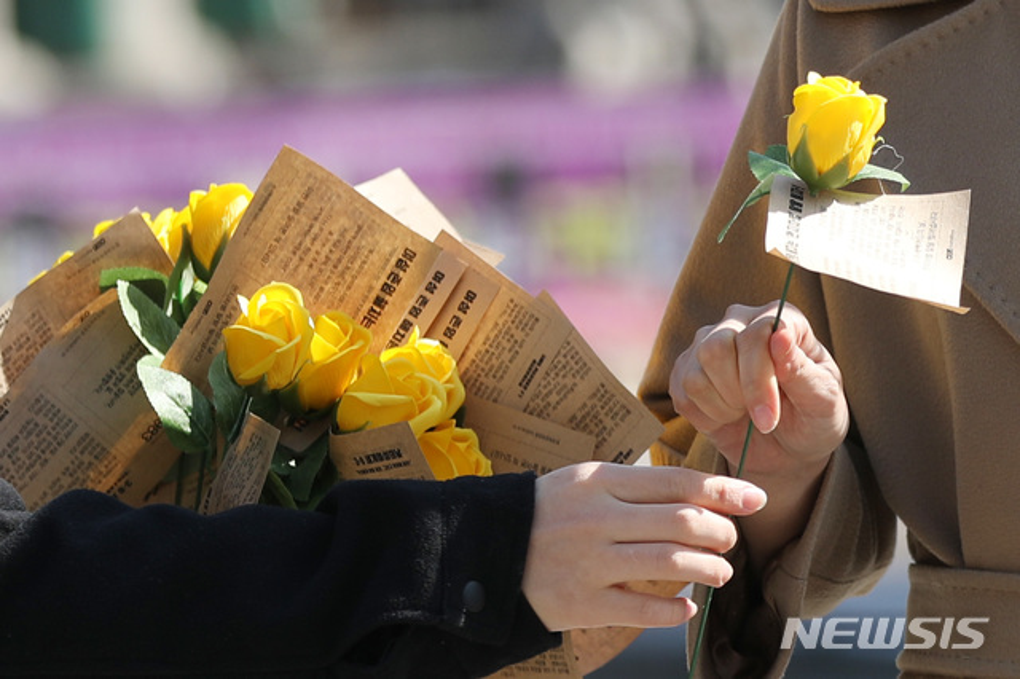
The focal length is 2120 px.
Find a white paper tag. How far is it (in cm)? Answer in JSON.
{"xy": [874, 238], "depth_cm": 103.0}
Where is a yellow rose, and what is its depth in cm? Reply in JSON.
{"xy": [832, 129], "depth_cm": 101.9}
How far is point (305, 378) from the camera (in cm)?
113.3
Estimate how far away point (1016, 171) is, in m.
1.22
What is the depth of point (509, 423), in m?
1.17
